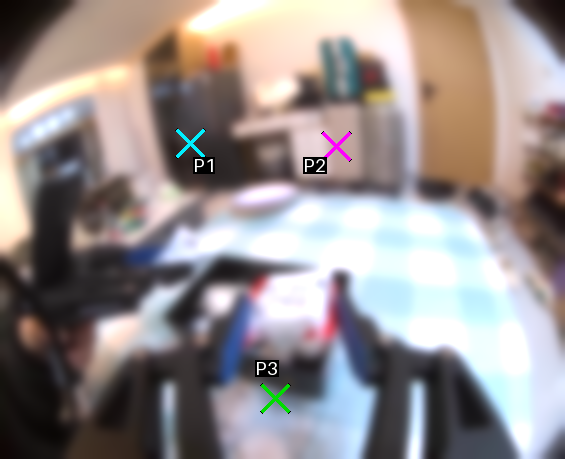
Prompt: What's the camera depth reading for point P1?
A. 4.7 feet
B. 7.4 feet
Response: B. 7.4 feet

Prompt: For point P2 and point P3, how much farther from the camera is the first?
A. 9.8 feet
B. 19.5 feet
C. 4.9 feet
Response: C. 4.9 feet

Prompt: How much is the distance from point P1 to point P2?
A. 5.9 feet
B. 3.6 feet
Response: A. 5.9 feet

